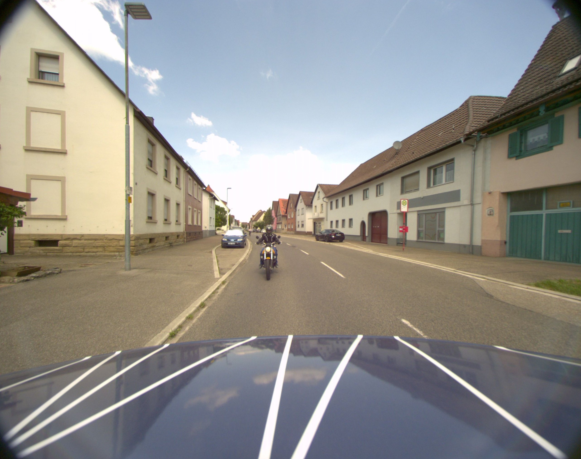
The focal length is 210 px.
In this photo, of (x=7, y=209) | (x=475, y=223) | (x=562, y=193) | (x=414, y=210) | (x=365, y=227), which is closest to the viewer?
(x=7, y=209)

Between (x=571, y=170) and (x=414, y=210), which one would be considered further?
(x=414, y=210)

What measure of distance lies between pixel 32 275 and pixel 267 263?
6.40m

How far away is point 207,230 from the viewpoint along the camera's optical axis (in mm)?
31980

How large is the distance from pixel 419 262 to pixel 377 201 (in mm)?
10816

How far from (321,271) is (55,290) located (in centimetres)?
739

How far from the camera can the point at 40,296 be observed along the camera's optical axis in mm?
4580

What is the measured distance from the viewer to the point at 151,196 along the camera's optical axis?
12.1 metres

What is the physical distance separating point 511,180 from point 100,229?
60.2ft

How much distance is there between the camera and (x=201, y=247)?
53.1 ft

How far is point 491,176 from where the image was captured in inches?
381

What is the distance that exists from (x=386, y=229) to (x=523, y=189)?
973 centimetres

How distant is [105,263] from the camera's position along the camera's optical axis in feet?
29.1

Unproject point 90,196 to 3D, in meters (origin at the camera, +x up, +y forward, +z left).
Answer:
(1.47, 9.31, 8.99)

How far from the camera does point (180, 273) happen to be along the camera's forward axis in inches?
288

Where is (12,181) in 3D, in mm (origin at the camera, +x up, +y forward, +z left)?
(1995, 8681, 11636)

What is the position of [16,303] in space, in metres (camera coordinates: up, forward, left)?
(-1.49, 4.14, 5.51)

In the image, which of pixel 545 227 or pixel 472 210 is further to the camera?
pixel 472 210

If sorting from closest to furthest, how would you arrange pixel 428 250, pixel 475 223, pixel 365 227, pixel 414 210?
pixel 475 223 < pixel 428 250 < pixel 414 210 < pixel 365 227

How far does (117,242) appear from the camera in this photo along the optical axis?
9549mm

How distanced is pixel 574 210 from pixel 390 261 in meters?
6.29

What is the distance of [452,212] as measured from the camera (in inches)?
454

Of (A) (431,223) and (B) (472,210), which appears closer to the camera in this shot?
(B) (472,210)
